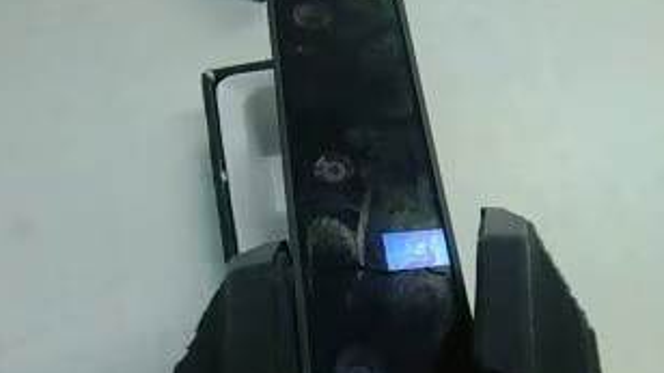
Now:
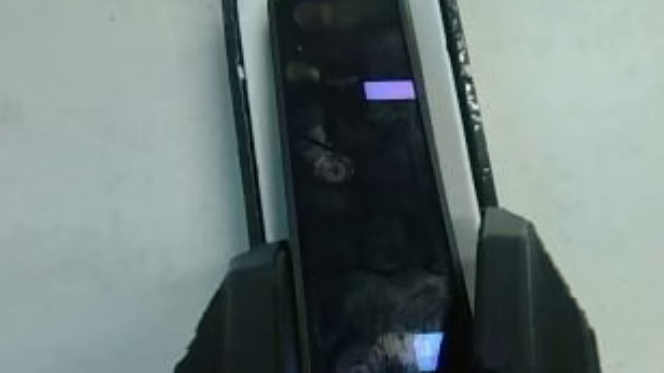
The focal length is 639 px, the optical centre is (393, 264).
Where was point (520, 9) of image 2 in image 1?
[463, 113]
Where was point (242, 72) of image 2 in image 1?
[224, 175]
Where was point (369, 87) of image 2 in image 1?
moved
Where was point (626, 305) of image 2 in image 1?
hidden
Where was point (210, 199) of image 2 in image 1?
[198, 289]
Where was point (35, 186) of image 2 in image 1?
[45, 287]
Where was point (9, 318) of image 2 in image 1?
out of view
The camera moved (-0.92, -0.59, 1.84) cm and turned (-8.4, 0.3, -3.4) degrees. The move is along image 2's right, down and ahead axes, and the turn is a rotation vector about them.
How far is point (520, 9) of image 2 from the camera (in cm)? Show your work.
Same point in image 1: (463, 113)
Lens distortion: small
Without the rotation = (463, 113) rotated by (8.4, -0.3, 3.4) degrees = (475, 15)
Parallax in x = 475 - 520 = -45 px
Pixels from centre = 475 - 393 = 82 px
Depth = (focal length × move right - pixels from centre × move ahead) / parallax = (639 × (-0.92) - 82 × 1.84) / (-45) = (-587.88 - 150.88) / (-45) = -738.76 / (-45) = 16.4 cm
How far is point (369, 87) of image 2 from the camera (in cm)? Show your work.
Same point in image 1: it moved, so can't triangulate
Depth by eye ≈ 12.3 cm
